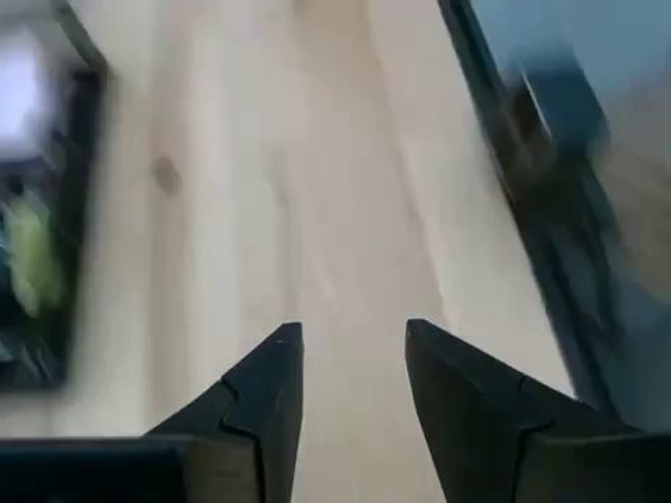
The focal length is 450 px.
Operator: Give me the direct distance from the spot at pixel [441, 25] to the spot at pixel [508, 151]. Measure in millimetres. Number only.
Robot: 124
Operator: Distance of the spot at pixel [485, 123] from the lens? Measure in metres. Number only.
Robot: 0.255
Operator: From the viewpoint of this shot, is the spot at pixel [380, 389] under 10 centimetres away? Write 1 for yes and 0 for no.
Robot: 0
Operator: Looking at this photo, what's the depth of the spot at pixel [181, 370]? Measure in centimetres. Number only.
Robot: 20.5
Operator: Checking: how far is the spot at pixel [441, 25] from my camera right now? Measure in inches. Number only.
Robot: 11.5
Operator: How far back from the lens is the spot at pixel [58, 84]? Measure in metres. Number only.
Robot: 0.262
